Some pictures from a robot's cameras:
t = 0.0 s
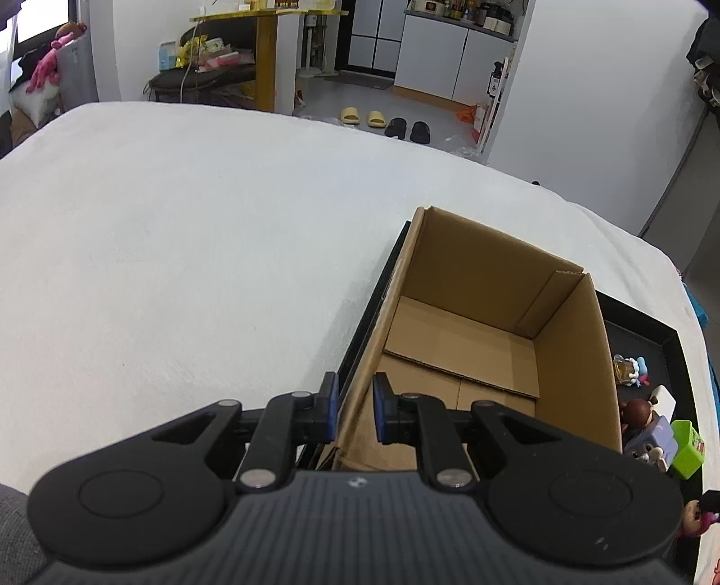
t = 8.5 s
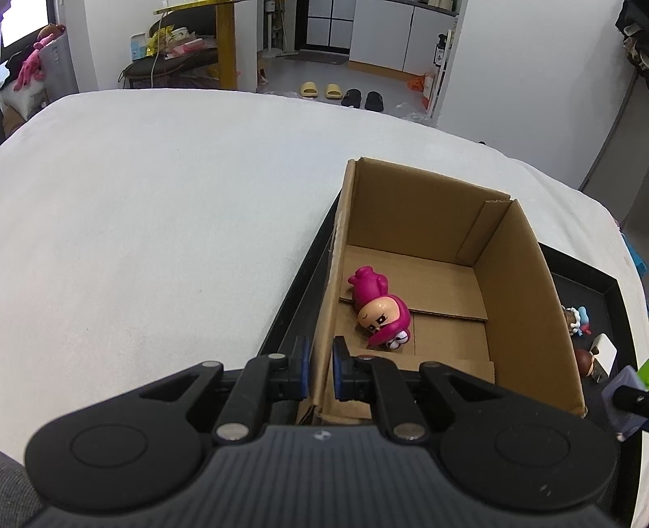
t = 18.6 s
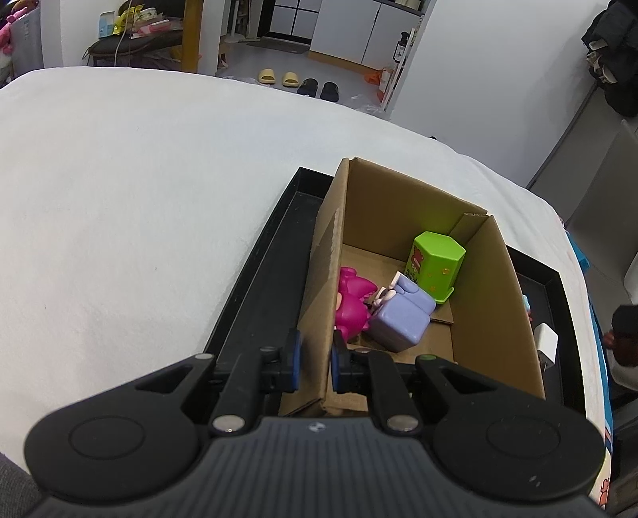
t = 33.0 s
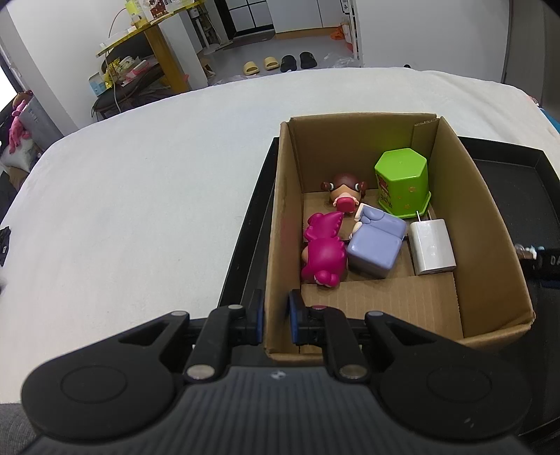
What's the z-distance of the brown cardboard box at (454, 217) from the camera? 18.2 centimeters
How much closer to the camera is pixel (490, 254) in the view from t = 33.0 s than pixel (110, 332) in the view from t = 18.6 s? 7.1 centimeters
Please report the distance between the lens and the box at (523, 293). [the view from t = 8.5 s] 19.2 centimeters
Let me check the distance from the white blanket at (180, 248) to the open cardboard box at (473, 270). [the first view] 29.8 centimeters
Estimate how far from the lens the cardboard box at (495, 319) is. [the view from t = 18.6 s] 20.1 centimeters
